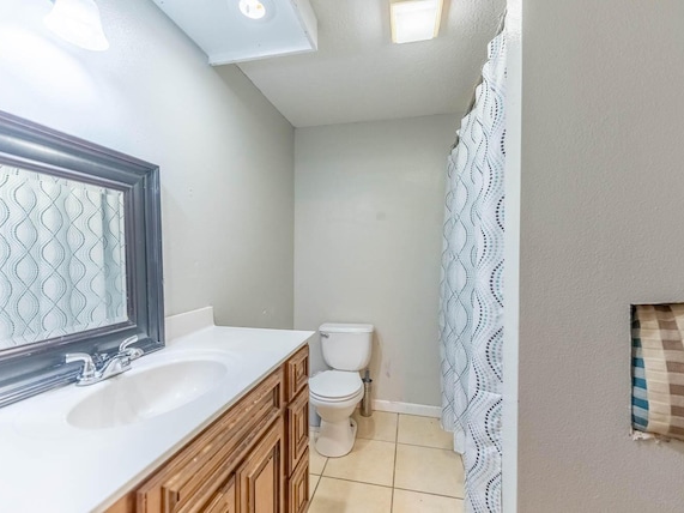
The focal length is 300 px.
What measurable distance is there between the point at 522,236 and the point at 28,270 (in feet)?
4.22

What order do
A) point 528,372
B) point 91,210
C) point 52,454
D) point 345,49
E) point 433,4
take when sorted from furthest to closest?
point 345,49 > point 433,4 > point 91,210 > point 528,372 > point 52,454

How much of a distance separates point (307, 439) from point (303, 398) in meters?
0.20

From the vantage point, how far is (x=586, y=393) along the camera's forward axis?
68cm

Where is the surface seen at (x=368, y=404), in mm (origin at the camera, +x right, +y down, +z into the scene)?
(208, 1127, 2244)

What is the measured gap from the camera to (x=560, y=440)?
691mm

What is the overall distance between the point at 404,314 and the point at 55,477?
6.65 feet

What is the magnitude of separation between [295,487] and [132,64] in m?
1.71

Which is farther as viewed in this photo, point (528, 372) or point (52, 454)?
point (528, 372)

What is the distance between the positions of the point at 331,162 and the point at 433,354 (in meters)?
1.70

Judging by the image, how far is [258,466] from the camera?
91cm

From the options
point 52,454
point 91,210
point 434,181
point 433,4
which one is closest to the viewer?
point 52,454

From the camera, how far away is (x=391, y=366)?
2307 mm

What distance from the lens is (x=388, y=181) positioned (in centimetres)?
228

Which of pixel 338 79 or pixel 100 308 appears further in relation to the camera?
pixel 338 79

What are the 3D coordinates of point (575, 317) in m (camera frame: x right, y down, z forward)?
(0.55, 0.14, 0.68)

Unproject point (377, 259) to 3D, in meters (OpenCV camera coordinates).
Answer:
(0.29, 0.02, 2.32)

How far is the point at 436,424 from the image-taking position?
84.3 inches

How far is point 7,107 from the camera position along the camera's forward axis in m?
0.76

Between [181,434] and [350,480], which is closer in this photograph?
[181,434]

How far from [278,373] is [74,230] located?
79cm

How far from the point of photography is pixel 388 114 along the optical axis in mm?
2192

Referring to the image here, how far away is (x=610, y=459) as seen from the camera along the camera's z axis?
2.21 feet
